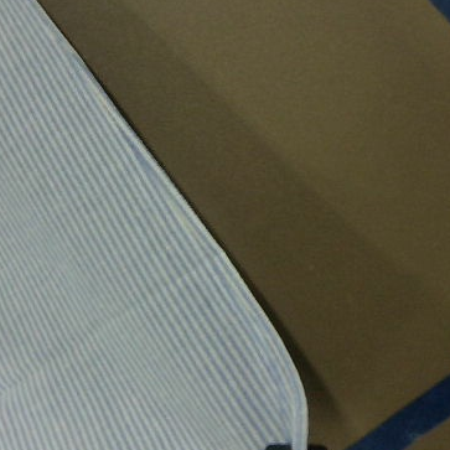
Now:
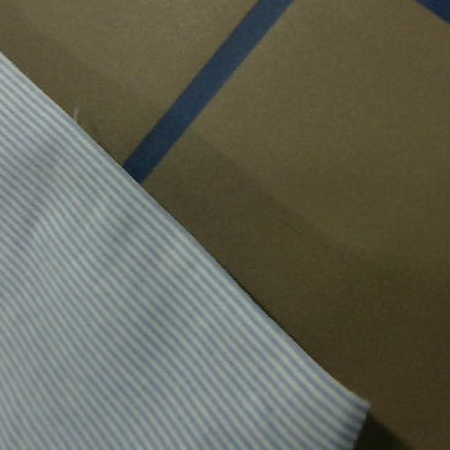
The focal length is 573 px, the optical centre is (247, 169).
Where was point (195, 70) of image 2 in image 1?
out of view
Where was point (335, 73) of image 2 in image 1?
out of view
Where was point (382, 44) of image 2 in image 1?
out of view
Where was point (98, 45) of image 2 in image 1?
out of view
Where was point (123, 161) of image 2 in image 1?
out of view
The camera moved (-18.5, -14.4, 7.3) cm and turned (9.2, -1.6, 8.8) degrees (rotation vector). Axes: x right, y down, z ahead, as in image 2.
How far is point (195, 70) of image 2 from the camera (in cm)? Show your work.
Match in image 1: out of view, so can't triangulate
Depth ~ 19.9 cm
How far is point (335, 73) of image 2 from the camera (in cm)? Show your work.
Match in image 1: out of view, so can't triangulate
Depth ~ 18.6 cm
